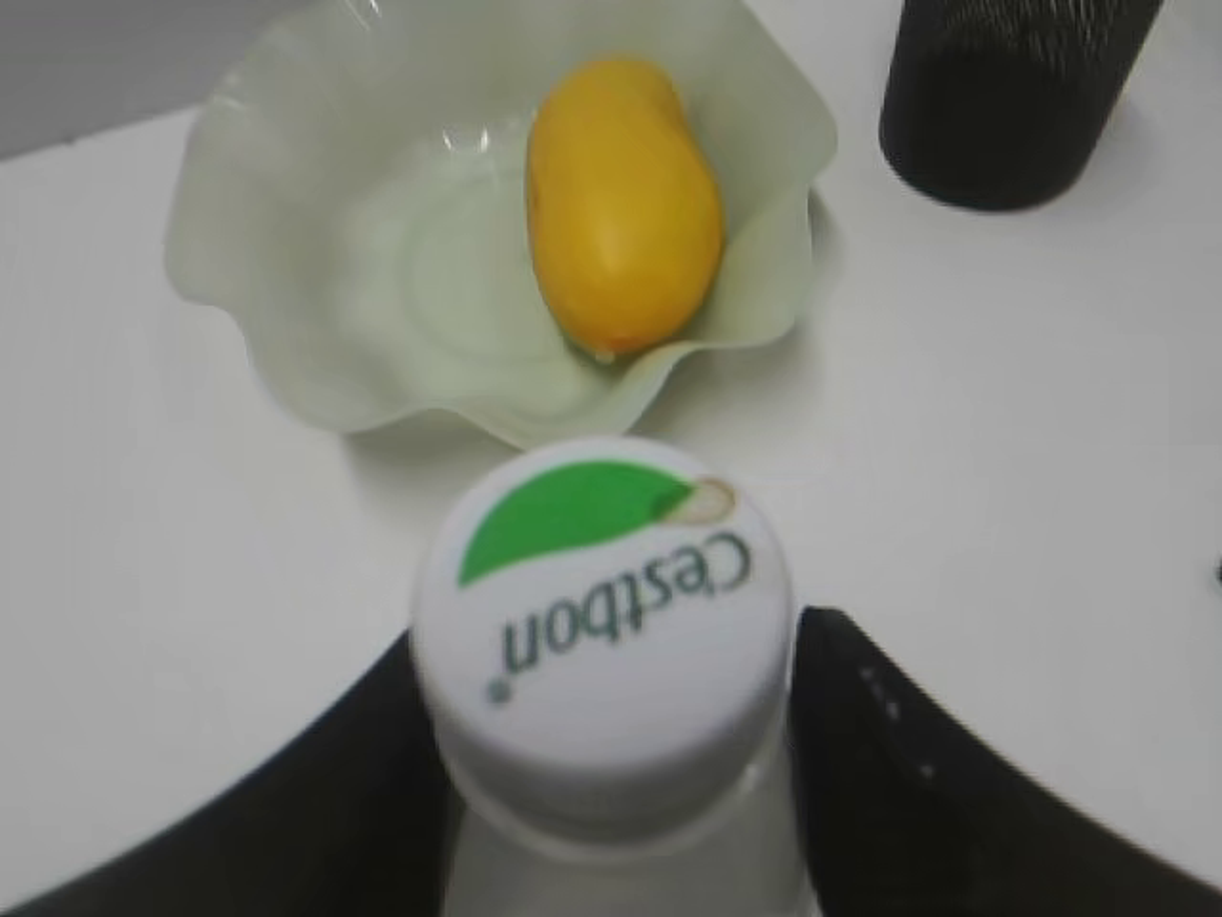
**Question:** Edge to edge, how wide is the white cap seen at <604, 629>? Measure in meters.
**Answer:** 0.031 meters

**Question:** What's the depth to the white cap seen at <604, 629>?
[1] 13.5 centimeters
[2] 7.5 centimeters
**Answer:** [2] 7.5 centimeters

